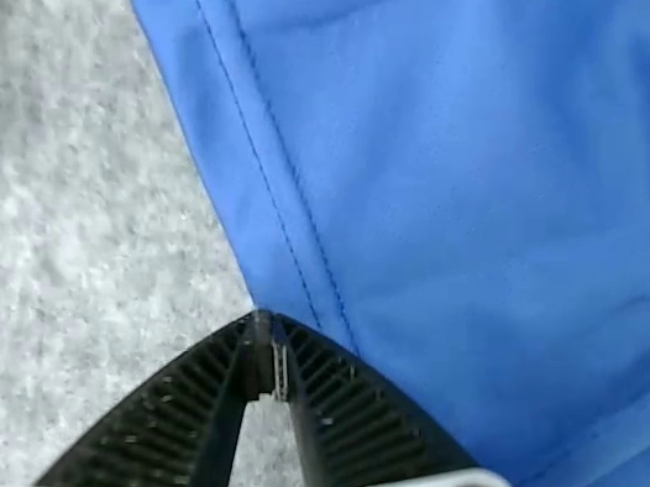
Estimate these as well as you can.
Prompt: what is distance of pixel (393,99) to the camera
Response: 0.120 metres

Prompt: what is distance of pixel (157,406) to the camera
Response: 0.095 metres

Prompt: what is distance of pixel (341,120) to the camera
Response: 0.119 metres

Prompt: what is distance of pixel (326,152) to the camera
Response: 0.120 metres

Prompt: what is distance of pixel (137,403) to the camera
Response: 0.095 metres

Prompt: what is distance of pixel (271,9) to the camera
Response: 0.116 metres

